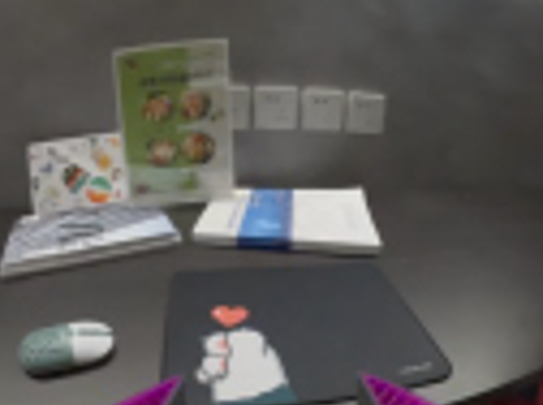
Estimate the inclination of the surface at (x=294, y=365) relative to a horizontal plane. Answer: around 1°
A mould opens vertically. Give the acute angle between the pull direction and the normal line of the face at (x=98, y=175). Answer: around 74°
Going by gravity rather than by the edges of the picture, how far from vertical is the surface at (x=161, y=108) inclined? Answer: around 0°
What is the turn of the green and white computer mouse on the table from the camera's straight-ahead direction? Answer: around 59°
